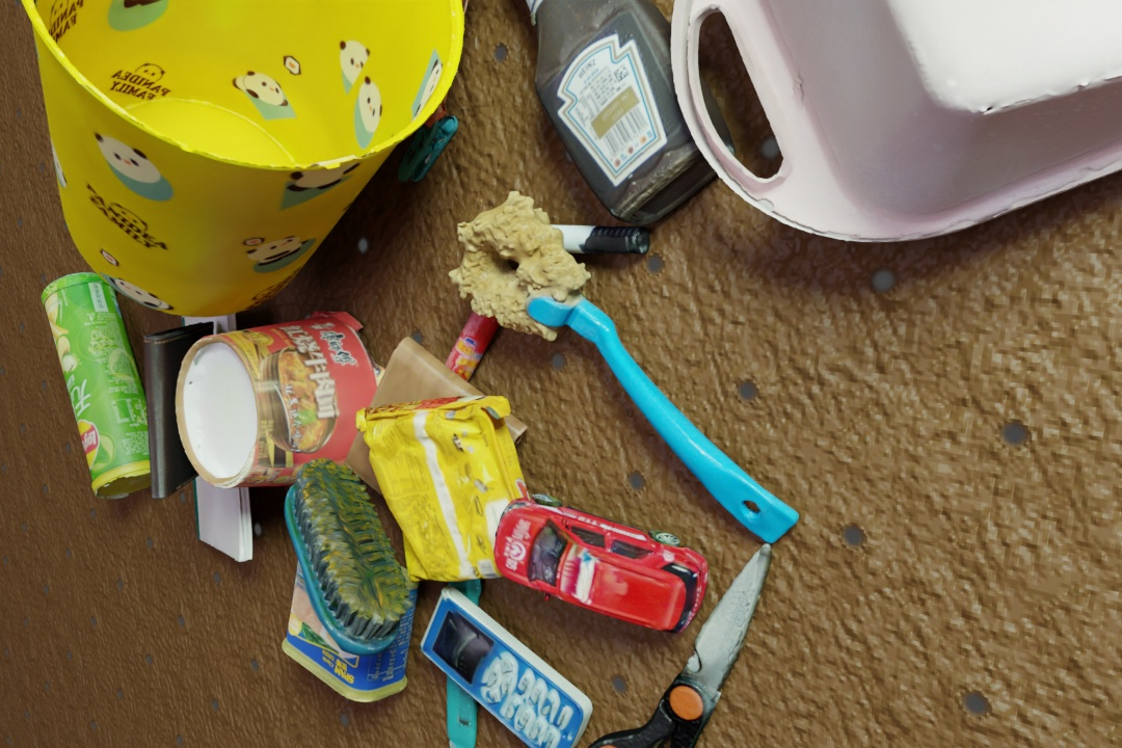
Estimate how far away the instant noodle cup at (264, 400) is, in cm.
70.2
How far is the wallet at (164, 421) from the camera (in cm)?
73.5
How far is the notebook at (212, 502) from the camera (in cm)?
81.8
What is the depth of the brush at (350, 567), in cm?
63.3
